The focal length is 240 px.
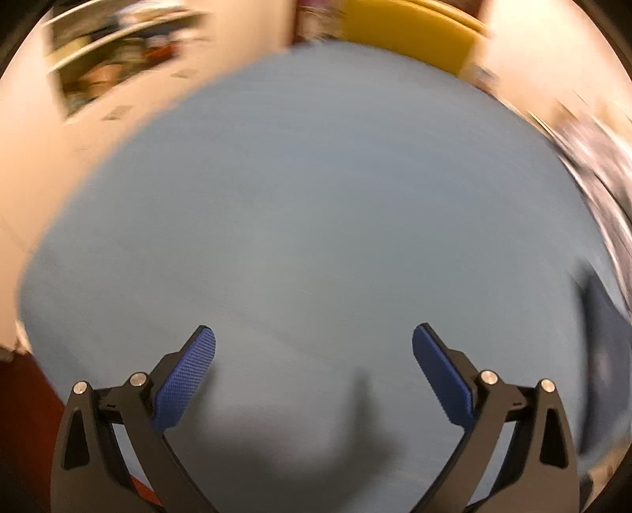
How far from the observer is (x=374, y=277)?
20.1 cm

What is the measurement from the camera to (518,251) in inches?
9.83

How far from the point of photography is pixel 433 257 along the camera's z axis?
0.222 metres

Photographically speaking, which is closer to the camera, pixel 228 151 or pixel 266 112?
pixel 228 151

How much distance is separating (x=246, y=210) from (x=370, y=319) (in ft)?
0.501

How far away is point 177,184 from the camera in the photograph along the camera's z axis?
0.241 meters

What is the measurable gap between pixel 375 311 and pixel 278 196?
0.485 feet

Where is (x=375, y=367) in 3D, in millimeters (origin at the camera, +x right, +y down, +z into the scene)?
(44, 78, 160)

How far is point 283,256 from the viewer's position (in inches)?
8.00

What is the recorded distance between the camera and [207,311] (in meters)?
0.168

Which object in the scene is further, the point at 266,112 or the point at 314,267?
the point at 266,112

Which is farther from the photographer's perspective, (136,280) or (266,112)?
(266,112)

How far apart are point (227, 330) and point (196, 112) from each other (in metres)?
0.416

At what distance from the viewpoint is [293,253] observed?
0.675 ft

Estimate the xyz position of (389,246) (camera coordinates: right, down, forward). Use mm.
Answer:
(71, -12, 222)

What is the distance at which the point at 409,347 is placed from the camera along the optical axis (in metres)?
0.170

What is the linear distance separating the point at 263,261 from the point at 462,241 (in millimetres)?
217
